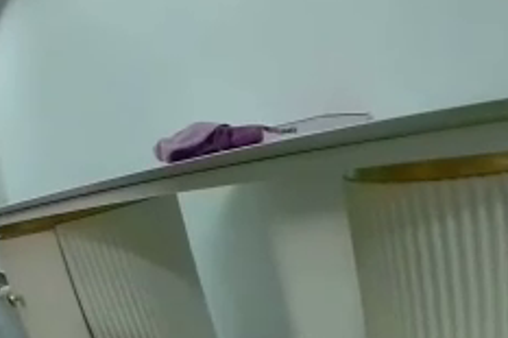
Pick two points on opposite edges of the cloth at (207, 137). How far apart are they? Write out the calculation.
Physical size ≈ 12.9 cm
Opposite edges: (154, 149), (261, 125)
Size in the image = √((261 - 154)² + (149 - 125)²) = 110 px
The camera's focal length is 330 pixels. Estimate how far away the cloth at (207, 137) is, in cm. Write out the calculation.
Distance from the camera = focal length · physical size / size in the image = 330 · 12.9 / 110 = 38.7 cm
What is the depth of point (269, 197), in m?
0.825
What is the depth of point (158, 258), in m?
0.581
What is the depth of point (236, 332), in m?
1.007
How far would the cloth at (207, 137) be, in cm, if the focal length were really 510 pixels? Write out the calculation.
Distance from the camera = focal length · physical size / size in the image = 510 · 12.9 / 110 = 59.8 cm
